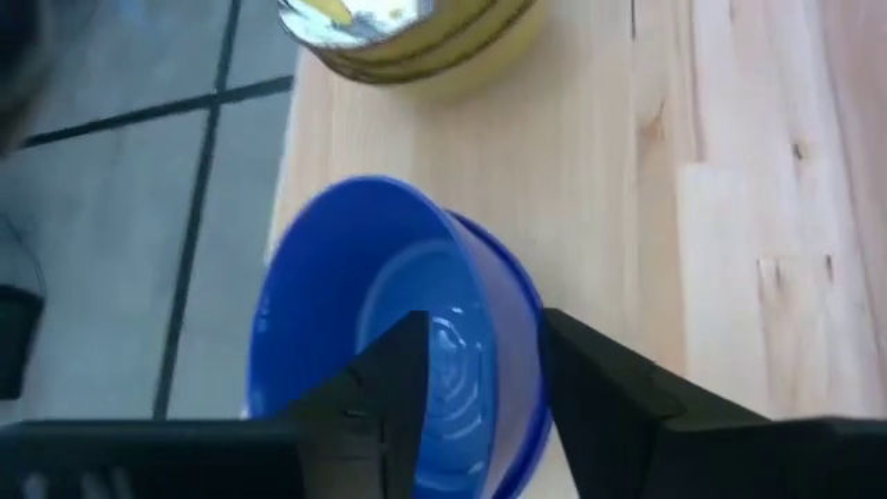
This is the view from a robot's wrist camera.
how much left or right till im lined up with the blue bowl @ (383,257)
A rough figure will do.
left: 4 centimeters
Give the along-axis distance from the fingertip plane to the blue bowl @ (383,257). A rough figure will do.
8 centimeters
